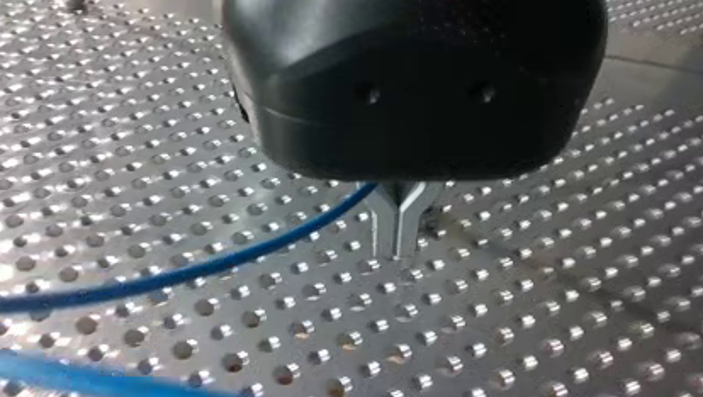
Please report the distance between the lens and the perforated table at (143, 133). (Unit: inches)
The depth is 11.6 in.
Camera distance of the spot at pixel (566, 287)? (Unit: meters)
That's 0.234 m.
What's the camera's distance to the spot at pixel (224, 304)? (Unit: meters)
Roughly 0.213 m from the viewpoint.
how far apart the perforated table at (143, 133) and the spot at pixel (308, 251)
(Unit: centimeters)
12.8 cm or so.
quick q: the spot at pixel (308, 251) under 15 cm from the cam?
no
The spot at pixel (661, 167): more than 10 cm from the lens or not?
yes
